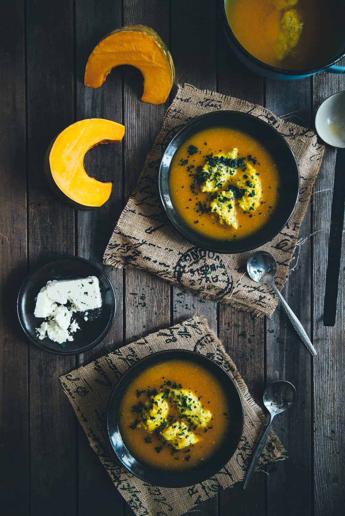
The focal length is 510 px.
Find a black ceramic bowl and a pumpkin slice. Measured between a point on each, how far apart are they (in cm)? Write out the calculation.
Black ceramic bowl: pixel (282, 166), depth ≈ 67.6 cm
Pumpkin slice: pixel (136, 56), depth ≈ 66.6 cm
Gap in the image plane ≈ 24.0 cm
Depth gap = 67.6 - 66.6 = 1.0 cm
Total distance = √(gap in the image plane² + depth gap²) = √(24.0² + 1.0²) = 24.0 cm
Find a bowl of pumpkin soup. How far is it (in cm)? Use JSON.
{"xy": [229, 182], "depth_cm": 67.9}
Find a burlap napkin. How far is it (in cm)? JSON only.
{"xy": [177, 252], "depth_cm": 70.4}
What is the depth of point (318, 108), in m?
0.717
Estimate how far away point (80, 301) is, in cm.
68.8
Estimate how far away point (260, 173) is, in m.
0.678
